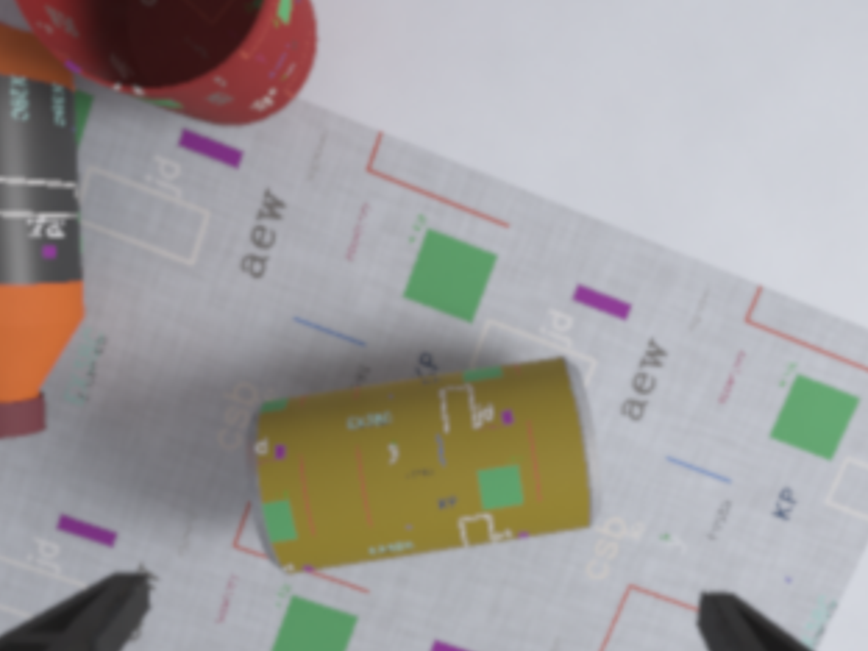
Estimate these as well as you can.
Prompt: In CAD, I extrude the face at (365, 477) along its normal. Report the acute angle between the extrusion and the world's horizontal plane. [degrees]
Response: 77°

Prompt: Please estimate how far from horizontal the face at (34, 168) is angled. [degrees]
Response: 56°

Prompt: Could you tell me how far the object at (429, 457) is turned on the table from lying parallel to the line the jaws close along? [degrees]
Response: 11°

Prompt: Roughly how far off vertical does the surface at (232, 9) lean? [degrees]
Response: 90°

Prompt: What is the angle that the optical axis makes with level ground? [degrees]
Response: 84°

